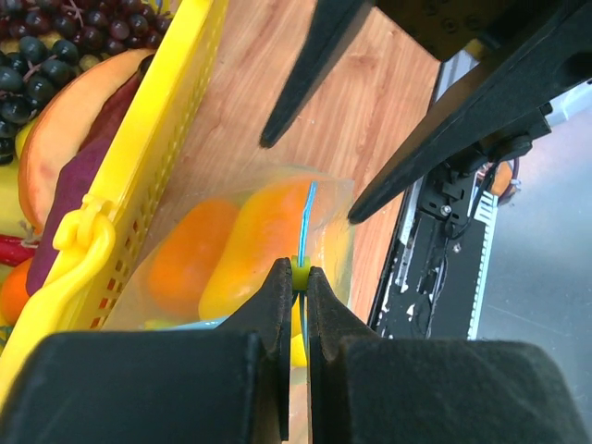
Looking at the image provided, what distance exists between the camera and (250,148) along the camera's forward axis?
43.1cm

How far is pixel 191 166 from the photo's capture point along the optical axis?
406 mm

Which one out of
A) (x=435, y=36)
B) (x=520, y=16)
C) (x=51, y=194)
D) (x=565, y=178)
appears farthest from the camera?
(x=565, y=178)

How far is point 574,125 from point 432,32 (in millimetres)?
620

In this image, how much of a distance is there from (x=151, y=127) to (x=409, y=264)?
359 millimetres

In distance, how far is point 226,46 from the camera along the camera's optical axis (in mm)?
461

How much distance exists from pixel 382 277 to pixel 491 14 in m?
0.342

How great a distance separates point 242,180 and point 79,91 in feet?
0.593

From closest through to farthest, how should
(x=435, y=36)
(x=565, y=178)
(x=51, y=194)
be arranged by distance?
(x=435, y=36)
(x=51, y=194)
(x=565, y=178)

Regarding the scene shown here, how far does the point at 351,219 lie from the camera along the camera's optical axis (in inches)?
5.38

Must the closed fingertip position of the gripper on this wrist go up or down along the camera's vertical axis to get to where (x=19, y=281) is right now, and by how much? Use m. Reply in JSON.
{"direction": "down", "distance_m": 0.024}

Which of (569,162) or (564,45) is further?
(569,162)

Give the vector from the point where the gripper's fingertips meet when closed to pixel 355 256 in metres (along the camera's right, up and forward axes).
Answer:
(0.065, -0.019, 0.280)

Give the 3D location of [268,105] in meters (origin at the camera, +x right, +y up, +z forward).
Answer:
(-0.042, 0.150, 0.454)

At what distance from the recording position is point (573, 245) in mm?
524

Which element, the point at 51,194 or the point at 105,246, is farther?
the point at 51,194

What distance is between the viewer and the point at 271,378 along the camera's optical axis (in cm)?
4.7

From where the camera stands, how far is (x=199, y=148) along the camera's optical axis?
1.358ft

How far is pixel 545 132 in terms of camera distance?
37.1 cm

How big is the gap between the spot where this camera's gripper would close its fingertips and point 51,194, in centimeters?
20.4

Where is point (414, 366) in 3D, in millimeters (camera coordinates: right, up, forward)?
(10, -13, 32)

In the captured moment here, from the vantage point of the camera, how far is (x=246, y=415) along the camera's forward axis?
3.3 centimetres

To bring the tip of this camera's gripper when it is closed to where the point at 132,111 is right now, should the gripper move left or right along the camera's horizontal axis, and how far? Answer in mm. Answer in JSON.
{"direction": "left", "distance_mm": 75}

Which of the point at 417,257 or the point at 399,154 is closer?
the point at 399,154

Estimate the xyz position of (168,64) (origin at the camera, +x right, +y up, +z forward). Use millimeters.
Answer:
(-64, 78, 173)

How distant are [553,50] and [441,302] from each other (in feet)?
1.280

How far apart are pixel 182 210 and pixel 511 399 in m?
0.390
